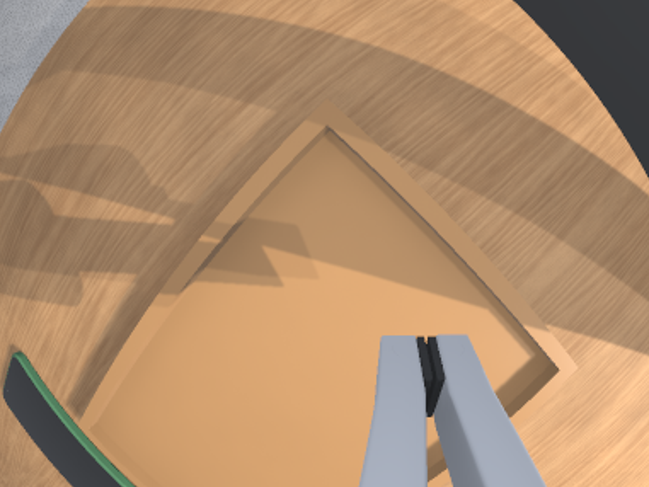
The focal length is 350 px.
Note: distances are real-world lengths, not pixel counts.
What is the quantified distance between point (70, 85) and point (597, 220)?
28.8cm

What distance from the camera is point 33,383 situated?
0.164m

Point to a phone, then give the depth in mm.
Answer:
[70, 446], 164 mm

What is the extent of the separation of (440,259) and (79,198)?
18.4 centimetres

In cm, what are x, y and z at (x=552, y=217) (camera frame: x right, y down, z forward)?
(9.8, -1.3, 12.6)

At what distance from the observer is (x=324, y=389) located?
141 millimetres

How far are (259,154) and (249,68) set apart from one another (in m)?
0.040

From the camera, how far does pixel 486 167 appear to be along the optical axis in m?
0.129

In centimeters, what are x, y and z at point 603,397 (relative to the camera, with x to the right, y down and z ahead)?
(14.7, 8.1, 12.7)

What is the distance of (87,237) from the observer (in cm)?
15.5

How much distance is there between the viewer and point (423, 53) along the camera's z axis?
12.8 cm

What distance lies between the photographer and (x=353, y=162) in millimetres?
132

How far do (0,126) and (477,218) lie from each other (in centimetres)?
171.1

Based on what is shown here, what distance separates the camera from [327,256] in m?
0.137

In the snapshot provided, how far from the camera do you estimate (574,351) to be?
0.128 meters

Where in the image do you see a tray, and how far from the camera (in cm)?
[302, 346], 14.1 cm
